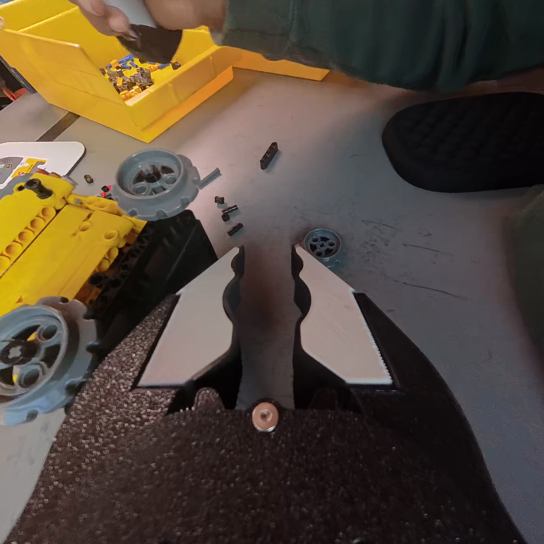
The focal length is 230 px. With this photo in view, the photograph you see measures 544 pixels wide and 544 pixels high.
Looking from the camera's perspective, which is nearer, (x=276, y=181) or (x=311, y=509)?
(x=311, y=509)

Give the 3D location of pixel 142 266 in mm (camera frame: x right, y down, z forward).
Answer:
(-63, -3, 111)

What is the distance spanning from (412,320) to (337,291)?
10.3 cm

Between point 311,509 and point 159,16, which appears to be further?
point 159,16

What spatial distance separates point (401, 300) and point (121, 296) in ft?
0.590

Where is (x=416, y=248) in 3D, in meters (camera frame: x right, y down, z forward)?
(0.121, -0.020, 0.192)

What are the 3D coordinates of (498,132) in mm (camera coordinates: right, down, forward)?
(216, -133, 218)

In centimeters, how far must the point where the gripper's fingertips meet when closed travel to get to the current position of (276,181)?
12.6

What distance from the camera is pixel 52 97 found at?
0.357 metres

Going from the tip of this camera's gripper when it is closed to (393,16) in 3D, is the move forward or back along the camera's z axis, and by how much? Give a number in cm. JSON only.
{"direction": "forward", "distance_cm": 4.6}

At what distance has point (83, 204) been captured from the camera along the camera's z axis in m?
0.134

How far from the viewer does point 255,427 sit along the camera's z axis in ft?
0.166

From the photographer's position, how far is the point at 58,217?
126mm

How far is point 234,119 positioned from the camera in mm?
312

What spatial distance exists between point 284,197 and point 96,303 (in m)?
0.187

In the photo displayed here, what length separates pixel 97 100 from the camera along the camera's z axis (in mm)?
279

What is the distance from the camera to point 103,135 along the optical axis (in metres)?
0.326

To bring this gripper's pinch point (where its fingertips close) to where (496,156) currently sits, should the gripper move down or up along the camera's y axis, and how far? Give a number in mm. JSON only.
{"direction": "up", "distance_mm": 89}

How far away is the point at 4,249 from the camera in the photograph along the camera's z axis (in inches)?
4.30

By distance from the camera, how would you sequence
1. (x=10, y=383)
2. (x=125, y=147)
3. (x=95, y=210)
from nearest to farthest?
1. (x=10, y=383)
2. (x=95, y=210)
3. (x=125, y=147)

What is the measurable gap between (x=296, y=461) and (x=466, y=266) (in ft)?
0.670

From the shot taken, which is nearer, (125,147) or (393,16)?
(393,16)

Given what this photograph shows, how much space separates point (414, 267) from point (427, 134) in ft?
0.484

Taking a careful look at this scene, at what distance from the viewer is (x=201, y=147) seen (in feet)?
0.953

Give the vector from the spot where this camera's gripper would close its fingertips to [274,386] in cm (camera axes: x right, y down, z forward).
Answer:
(0.1, 9.1, 0.0)

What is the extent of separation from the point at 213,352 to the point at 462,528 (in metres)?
0.062

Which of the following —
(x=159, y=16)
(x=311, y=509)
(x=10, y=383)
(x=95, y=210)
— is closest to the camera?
(x=311, y=509)
